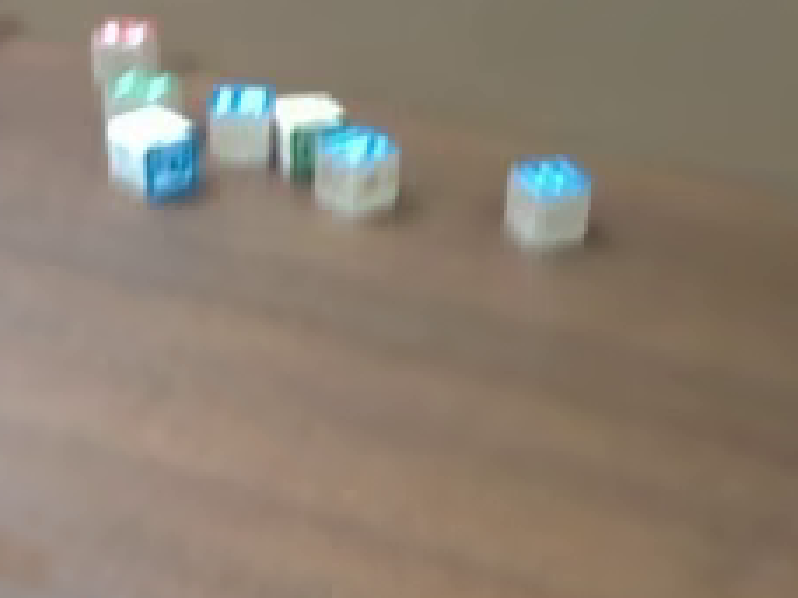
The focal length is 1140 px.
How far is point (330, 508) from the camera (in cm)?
36.5
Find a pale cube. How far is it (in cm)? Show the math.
Position in the image: (544, 218)
Edge pixels: (547, 159), (547, 246)
Apparent span = 246 - 159 = 87 px
Real span: about 4.1 cm
Depth = focal length * real span / apparent span = 1140 * 4.1 / 87 = 53.7 cm
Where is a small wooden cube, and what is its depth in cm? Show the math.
Position in the image: (148, 134)
Edge pixels: (154, 110), (154, 201)
Apparent span = 201 - 110 = 91 px
Real span: about 4.4 cm
Depth = focal length * real span / apparent span = 1140 * 4.4 / 91 = 55.1 cm
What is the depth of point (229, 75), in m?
0.69
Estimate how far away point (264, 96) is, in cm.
58.7
